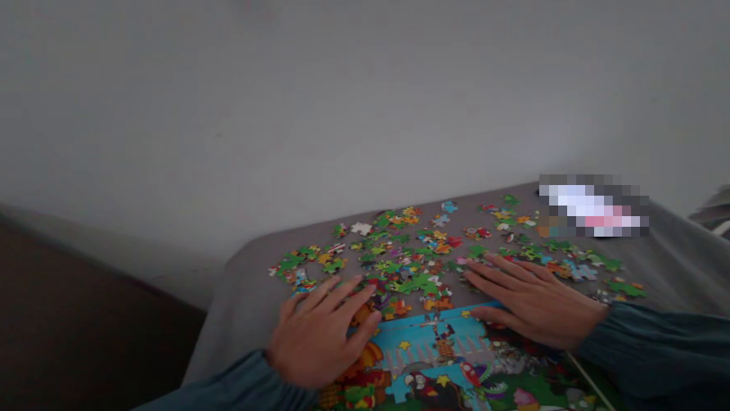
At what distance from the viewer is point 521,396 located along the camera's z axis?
0.634 ft

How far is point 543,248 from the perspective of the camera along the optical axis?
13.32 inches

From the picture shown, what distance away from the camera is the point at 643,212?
343mm

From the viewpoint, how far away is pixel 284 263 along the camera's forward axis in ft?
1.36

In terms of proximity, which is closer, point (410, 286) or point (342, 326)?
point (342, 326)

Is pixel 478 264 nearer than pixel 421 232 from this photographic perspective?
Yes

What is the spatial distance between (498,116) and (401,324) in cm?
113.4

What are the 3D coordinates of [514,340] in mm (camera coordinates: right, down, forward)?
(158, 191, 240)

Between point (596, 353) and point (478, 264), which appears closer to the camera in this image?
point (596, 353)

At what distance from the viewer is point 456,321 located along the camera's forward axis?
0.27 meters

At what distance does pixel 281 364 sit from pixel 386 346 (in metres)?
0.11

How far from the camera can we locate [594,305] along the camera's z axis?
0.679ft

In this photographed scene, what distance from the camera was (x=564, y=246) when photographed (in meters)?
0.33

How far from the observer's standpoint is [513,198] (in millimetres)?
454

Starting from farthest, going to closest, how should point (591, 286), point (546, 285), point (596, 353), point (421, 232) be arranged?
1. point (421, 232)
2. point (591, 286)
3. point (546, 285)
4. point (596, 353)

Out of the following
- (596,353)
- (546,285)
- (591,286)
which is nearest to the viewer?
(596,353)

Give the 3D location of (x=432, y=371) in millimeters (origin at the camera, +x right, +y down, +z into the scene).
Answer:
(66, 219, 229)

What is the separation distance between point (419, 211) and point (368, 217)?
0.310ft

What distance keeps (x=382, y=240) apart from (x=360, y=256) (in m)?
0.05

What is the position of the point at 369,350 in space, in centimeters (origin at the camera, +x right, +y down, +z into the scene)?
(0.5, 21.3, 26.6)

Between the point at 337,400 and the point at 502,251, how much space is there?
304 millimetres

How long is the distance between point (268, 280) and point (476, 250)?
312 mm

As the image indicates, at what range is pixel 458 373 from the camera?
0.727 ft
